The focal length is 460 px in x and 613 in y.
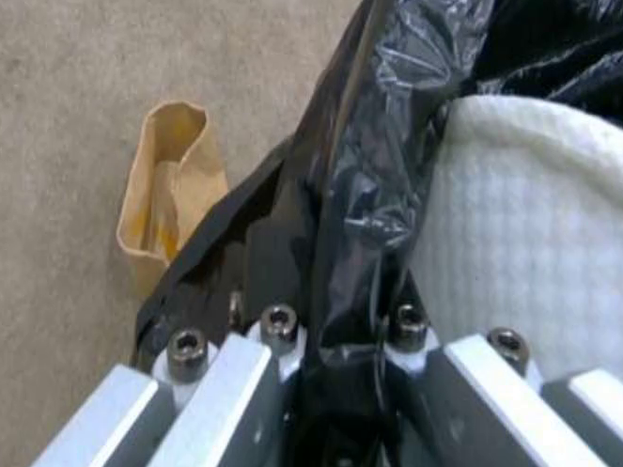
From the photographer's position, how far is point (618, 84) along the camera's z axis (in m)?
0.157

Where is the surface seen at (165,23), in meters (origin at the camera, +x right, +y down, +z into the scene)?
(-0.205, -0.223, 0.623)

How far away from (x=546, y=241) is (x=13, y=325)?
0.458m

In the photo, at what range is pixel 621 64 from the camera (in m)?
0.156

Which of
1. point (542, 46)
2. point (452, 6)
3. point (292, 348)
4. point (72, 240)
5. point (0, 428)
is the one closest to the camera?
point (292, 348)

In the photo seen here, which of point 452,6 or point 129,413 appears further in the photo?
point 452,6

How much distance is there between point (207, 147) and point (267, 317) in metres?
0.427

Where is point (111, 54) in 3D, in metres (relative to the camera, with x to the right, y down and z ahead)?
(-0.260, -0.175, 0.570)

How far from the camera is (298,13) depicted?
733 millimetres

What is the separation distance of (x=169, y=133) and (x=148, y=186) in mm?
56

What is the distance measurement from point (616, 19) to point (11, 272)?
0.493 meters

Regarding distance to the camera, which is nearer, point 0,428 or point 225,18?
point 0,428

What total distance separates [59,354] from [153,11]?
382mm

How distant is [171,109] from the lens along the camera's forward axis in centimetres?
49.2

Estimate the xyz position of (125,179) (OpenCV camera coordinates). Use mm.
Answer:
(-215, -47, 513)

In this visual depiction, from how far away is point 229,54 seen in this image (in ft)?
2.119

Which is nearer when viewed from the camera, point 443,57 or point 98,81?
point 443,57

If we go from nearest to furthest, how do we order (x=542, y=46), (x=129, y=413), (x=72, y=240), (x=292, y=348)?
(x=129, y=413) → (x=292, y=348) → (x=542, y=46) → (x=72, y=240)

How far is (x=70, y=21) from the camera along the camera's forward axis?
56.5 cm

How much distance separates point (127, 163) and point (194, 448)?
50.3cm

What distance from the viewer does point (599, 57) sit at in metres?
0.155

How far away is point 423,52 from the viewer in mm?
117

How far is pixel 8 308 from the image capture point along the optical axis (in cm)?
42.0
